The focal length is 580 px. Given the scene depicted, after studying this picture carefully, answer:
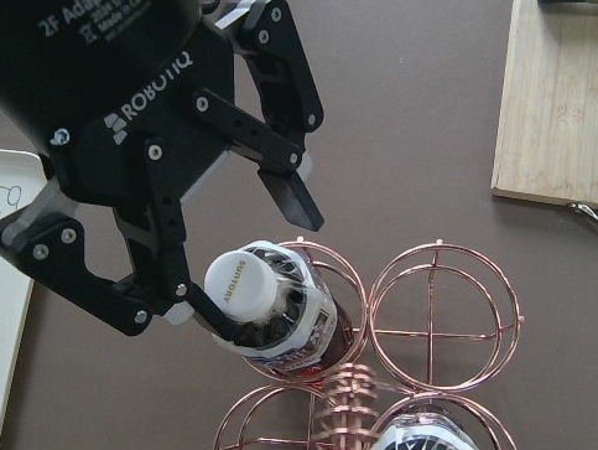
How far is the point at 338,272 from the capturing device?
0.47 metres

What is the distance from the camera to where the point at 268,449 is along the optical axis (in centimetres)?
44.5

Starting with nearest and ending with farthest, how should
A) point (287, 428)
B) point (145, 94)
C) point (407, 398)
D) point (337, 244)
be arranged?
point (145, 94), point (407, 398), point (287, 428), point (337, 244)

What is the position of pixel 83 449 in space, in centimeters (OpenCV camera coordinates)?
(-17.5, 18.2, 45.7)

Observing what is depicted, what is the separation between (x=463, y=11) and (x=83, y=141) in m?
0.44

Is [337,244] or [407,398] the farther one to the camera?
[337,244]

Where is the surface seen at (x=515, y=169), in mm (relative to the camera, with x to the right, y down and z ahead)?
(176, -45, 474)

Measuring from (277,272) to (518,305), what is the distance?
9.66 inches

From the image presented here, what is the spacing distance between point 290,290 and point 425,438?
0.11 m

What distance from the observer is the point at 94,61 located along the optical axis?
0.17m

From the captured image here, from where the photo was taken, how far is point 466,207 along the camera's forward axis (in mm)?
480

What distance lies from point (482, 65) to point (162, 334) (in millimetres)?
359

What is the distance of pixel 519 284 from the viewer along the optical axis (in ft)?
1.51

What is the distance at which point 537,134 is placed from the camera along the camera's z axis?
480mm

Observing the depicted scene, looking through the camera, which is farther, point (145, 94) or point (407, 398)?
point (407, 398)

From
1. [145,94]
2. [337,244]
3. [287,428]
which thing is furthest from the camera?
[337,244]

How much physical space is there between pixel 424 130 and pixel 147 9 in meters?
0.36

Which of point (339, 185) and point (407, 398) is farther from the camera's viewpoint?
point (339, 185)

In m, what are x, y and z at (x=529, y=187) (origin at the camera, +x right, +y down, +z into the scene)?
(0.185, -0.030, 0.468)

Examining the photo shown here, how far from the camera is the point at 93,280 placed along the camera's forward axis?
19.8 cm

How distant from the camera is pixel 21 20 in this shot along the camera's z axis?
0.515ft

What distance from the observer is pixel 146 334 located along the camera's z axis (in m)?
0.48

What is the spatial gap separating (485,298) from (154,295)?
31.7 centimetres
